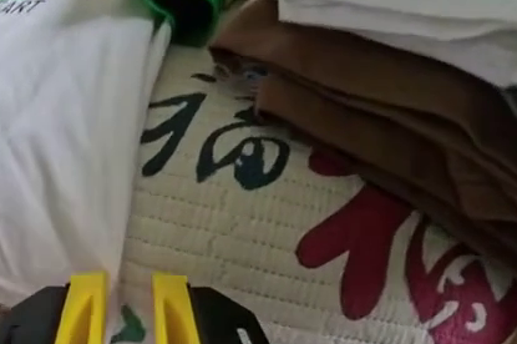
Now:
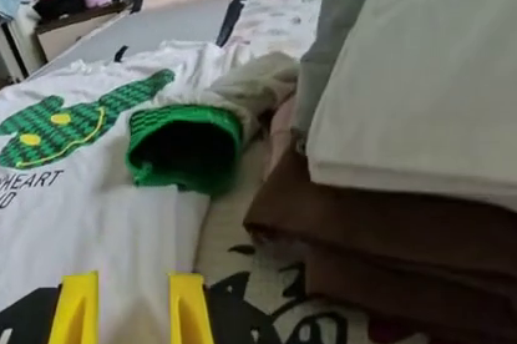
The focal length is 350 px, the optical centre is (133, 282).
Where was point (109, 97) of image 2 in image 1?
out of view
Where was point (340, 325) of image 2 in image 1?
[282, 150]
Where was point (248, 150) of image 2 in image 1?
[232, 4]
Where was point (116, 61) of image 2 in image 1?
out of view
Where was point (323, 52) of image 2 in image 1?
out of view
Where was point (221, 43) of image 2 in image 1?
out of view
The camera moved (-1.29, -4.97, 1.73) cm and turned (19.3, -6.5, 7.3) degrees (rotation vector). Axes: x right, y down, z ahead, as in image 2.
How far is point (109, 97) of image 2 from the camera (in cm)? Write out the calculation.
Same point in image 1: out of view, so can't triangulate
Estimated depth ≈ 46.5 cm
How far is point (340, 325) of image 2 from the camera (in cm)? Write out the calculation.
Same point in image 1: (282, 150)
Lens distortion: too large to triangulate
Estimated depth ≈ 17.8 cm
